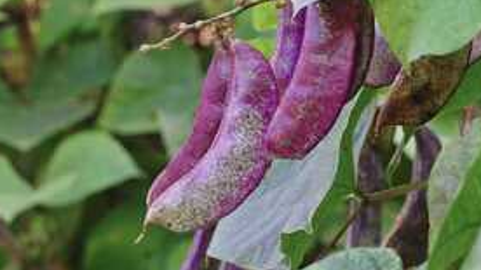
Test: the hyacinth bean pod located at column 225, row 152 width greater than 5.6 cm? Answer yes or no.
No.
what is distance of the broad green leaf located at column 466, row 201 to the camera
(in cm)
89.7 cm.
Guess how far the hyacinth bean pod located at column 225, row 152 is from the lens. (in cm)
99.0 cm.
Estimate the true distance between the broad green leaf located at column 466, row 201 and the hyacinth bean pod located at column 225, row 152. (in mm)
135 mm.
